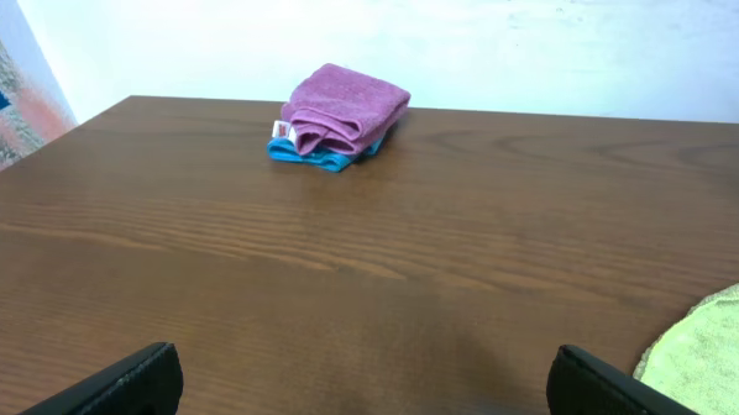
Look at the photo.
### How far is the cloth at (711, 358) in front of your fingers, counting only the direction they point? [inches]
Around 4.9 inches to go.

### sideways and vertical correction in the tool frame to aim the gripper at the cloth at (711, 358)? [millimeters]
Move 229 millimeters right and 122 millimeters down.

